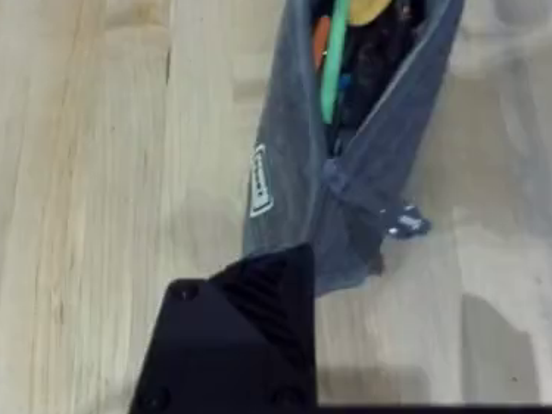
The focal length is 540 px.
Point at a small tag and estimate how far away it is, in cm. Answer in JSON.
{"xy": [259, 199], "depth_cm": 29.4}
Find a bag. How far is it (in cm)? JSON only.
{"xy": [326, 202], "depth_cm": 24.7}
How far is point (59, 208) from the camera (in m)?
0.33
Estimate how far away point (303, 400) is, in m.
0.12
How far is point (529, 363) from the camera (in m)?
0.31
